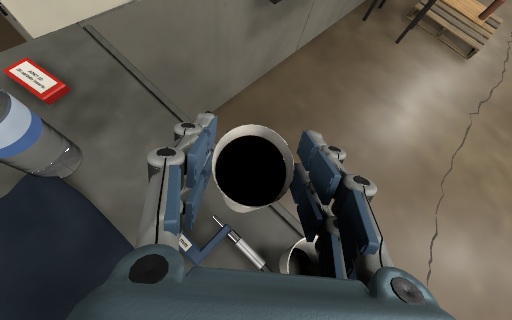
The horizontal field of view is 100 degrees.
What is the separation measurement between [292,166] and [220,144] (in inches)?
2.30

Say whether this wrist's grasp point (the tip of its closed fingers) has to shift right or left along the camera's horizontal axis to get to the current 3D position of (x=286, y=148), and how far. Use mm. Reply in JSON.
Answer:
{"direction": "right", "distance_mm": 25}

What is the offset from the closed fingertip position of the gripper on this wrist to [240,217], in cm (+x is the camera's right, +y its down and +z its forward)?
(-2.3, 8.3, 17.2)

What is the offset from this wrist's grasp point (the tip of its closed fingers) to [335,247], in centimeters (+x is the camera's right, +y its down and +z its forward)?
(3.7, 3.9, -4.8)

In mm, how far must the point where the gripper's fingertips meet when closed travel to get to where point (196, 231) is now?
202

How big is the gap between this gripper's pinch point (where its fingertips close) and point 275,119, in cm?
151.0

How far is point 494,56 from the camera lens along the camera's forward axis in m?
2.393

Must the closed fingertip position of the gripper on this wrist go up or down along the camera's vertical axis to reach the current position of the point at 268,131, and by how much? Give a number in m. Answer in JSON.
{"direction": "up", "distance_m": 0.026}

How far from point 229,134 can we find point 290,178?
5.9 centimetres

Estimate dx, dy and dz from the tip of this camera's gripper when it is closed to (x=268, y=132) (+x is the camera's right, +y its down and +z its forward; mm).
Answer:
(10, -25, 30)

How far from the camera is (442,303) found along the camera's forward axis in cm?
127.4

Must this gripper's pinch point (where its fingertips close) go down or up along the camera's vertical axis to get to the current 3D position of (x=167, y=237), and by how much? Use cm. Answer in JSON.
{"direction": "down", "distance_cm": 2.0}

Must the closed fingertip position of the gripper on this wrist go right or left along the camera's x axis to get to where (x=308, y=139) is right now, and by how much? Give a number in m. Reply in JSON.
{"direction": "right", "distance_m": 0.035}

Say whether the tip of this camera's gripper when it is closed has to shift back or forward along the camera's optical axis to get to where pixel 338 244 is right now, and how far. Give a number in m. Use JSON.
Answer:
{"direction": "back", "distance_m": 0.046}

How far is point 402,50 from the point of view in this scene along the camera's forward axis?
218.9 cm

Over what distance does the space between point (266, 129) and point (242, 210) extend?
0.072m

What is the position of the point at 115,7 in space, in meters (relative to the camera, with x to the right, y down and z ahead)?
(-0.407, -0.442, 0.627)

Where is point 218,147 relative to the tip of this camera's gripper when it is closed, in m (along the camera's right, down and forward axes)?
(-0.029, -0.012, 0.018)

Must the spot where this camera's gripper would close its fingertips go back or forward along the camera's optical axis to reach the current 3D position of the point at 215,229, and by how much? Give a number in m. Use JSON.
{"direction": "forward", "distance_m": 0.160}

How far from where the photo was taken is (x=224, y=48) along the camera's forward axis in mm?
1114
